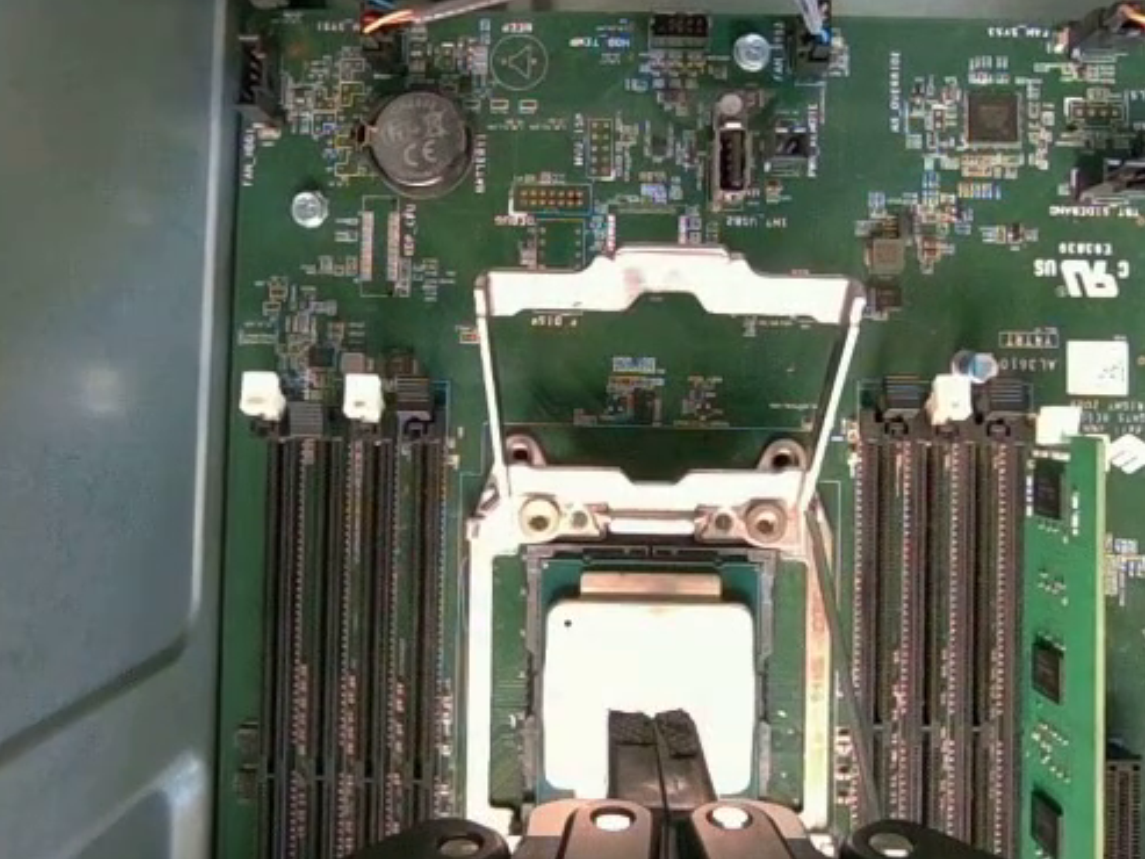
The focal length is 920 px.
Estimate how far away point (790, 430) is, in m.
0.194
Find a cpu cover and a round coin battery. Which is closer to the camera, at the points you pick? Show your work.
Cpu cover: at (660, 277), depth ≈ 14.2 cm
Round coin battery: at (421, 140), depth ≈ 19.1 cm
Compare the depths: 14.2 < 19.1
Closer: cpu cover
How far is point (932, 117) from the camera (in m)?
0.196
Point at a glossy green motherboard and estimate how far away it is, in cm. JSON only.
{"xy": [951, 258], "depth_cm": 19.5}
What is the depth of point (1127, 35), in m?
0.183
